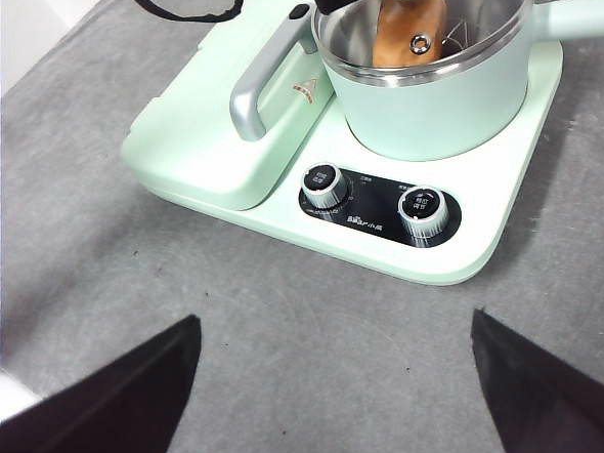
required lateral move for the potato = right
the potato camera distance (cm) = 33
